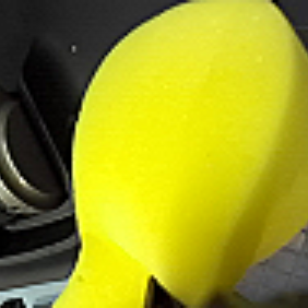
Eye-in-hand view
measured depth of point column 73, row 27 (inches) ... 11.5
camera-to-point column 21, row 112 distance (inches) ... 10.6
depth to point column 21, row 96 (inches) ... 10.7
